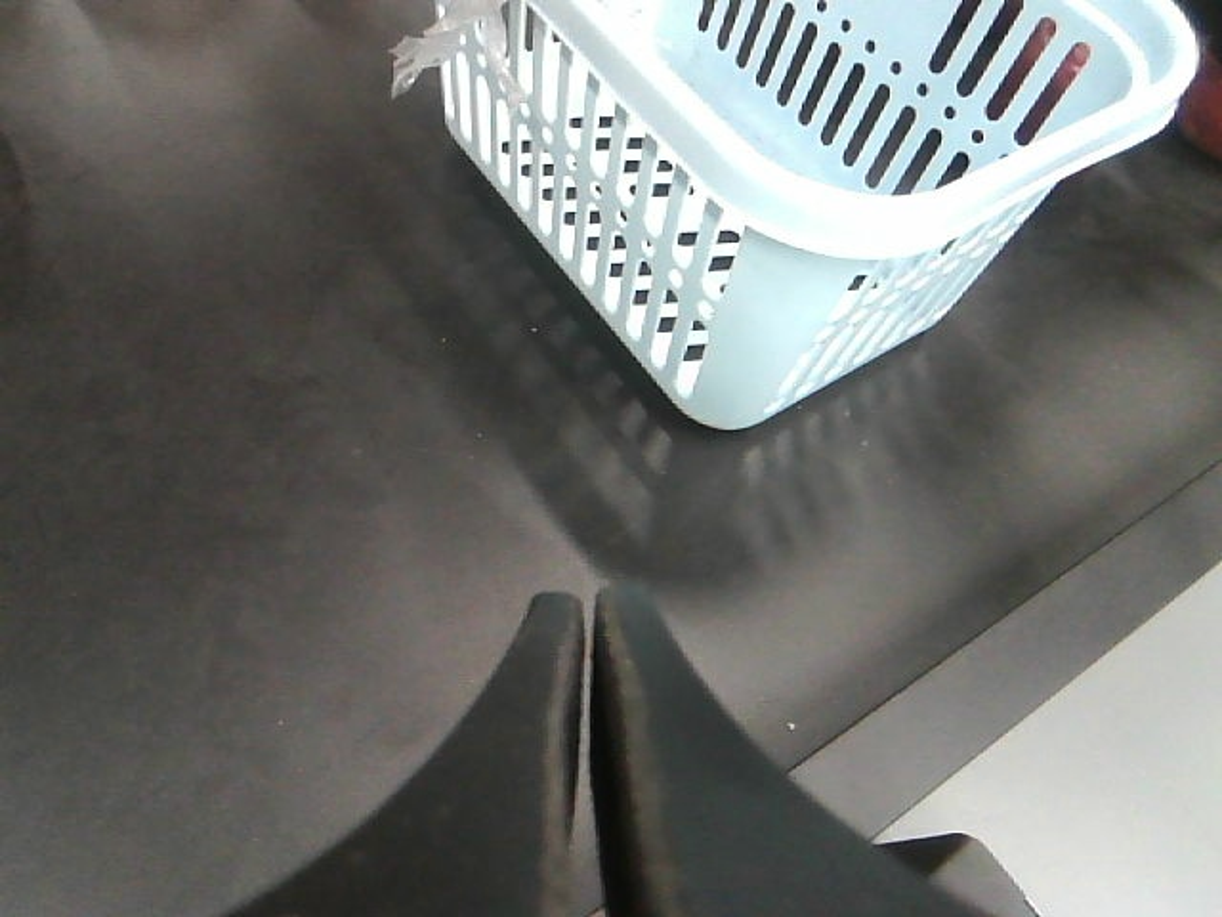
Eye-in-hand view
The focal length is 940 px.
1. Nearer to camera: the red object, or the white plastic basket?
The white plastic basket
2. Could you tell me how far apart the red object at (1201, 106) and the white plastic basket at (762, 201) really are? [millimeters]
399 mm
